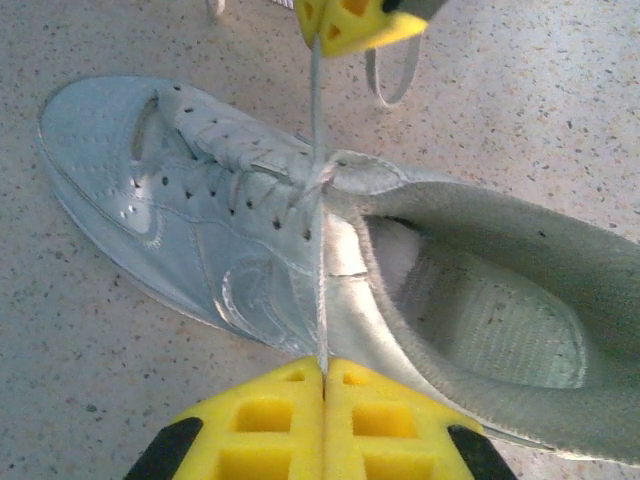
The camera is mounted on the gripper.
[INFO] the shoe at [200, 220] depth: 5.8 inches
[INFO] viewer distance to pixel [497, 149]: 8.8 inches
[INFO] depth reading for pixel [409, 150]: 8.9 inches
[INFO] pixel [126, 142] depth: 6.4 inches
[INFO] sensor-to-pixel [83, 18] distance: 10.6 inches
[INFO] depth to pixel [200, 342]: 7.7 inches
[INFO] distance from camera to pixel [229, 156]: 5.1 inches
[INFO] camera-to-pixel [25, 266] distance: 8.4 inches
